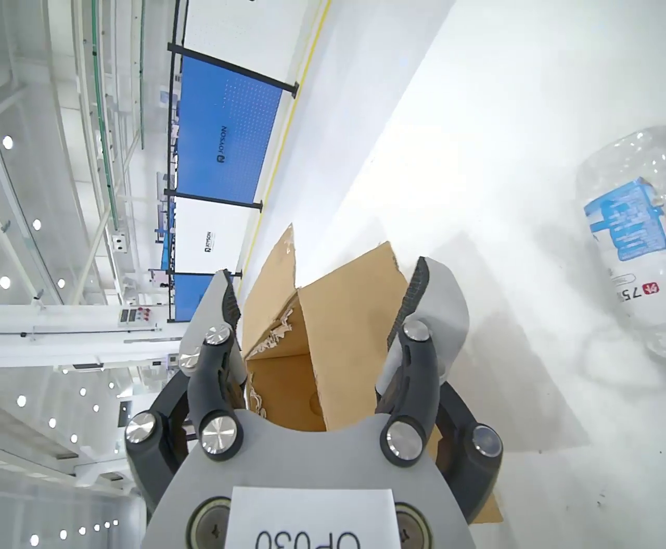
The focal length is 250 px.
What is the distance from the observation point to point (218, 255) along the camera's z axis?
3.862 metres

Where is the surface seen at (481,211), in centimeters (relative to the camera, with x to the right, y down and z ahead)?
(17.7, -6.2, 26.7)

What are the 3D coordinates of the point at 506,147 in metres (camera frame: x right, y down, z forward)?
(0.193, -0.125, 0.244)

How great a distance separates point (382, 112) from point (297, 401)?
60.95 inches

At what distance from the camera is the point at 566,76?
19.4 centimetres

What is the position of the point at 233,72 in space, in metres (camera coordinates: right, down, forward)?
(-0.835, -1.862, 2.269)

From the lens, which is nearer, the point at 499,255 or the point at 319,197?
the point at 499,255

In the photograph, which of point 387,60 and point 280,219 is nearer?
point 387,60

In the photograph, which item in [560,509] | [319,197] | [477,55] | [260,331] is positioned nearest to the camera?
[560,509]

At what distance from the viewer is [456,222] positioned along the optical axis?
0.294m

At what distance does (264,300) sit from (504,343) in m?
0.335

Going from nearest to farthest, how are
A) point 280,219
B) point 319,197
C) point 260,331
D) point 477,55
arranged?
point 477,55 → point 260,331 → point 319,197 → point 280,219

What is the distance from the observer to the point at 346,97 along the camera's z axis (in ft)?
5.727

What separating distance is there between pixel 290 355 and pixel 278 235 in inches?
95.73

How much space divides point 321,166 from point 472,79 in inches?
73.25

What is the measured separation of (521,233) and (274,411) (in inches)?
19.24

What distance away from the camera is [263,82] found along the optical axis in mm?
2412

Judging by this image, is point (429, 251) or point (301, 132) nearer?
point (429, 251)

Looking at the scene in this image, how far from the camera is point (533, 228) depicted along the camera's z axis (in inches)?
8.75

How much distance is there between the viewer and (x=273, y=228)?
304.2 centimetres

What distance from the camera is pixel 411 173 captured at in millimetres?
359

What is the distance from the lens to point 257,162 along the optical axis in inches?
117.75

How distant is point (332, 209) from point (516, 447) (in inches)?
69.43
